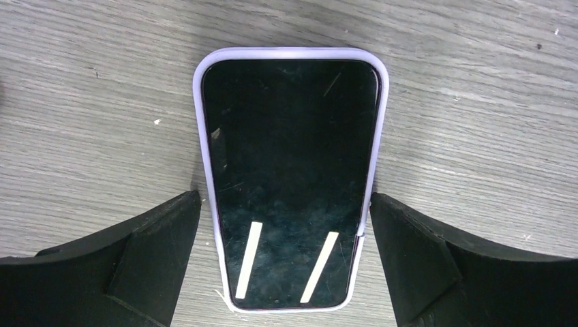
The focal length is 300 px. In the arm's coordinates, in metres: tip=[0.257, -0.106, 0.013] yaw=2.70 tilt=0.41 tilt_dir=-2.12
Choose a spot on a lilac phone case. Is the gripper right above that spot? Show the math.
Lilac phone case: pixel (198, 102)
Where the gripper would land: (282, 200)
Gap right in the picture ≈ -0.034 m
Gap up in the picture ≈ 0.053 m
Picture right, in the arm's axes = (cos(yaw), sin(yaw)) = (cos(2.70), sin(2.70)) = (-0.904, 0.427)
Picture up, in the arm's axes = (-sin(yaw), cos(yaw)) = (-0.427, -0.904)
Move = gap right * picture right + gap up * picture up = -0.034 * (-0.904, 0.427) + 0.053 * (-0.427, -0.904) = (0.008, -0.062) m
Goal = tip + move = (0.257, -0.106) + (0.008, -0.062) = (0.265, -0.168) m
Distance to move = sqrt(0.008^2 + (-0.062)^2) = 0.063 m
Lined up (within 0.02 m)? 0.063 >= 0.02, so no
